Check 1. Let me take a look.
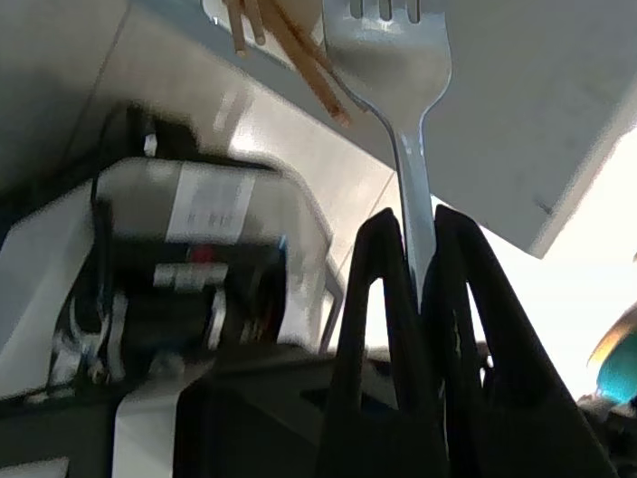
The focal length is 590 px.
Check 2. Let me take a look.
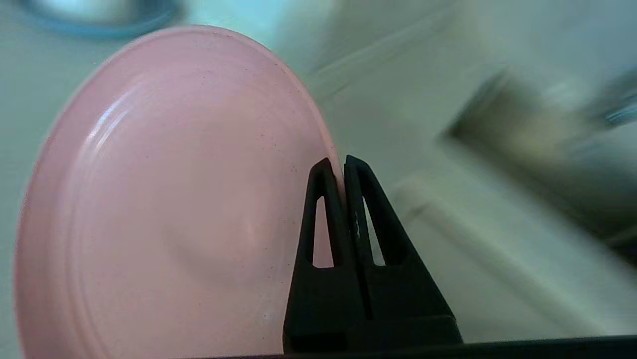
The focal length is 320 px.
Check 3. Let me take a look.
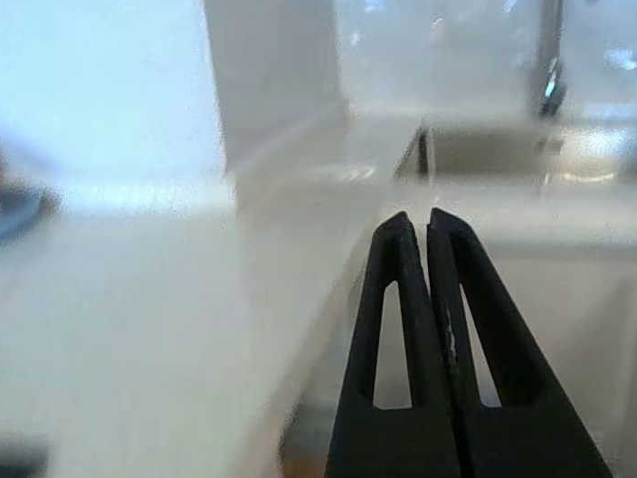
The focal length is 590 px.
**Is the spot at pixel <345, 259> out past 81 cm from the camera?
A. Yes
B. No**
B

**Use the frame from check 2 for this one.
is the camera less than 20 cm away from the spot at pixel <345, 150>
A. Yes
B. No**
B

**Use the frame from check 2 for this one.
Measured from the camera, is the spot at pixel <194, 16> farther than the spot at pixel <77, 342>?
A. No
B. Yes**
B

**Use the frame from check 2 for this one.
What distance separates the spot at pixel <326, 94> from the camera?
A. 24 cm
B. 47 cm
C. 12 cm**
B

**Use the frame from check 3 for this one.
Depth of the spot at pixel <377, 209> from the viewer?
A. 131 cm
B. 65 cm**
B

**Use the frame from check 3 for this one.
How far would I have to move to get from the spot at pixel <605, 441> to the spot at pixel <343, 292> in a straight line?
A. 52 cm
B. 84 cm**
A

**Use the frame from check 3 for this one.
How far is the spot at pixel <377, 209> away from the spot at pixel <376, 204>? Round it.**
2 cm

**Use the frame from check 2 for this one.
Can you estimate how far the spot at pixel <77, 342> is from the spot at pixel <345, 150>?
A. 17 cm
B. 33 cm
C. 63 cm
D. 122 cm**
B

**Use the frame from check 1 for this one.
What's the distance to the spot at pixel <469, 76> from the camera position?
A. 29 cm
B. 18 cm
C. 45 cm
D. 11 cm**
A

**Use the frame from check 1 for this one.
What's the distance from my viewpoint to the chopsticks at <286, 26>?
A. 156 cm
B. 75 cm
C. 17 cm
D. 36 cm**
D

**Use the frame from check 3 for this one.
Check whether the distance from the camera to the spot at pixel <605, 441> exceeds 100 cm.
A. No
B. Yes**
A

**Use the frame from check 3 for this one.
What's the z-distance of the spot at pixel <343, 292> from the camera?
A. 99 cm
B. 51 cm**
B

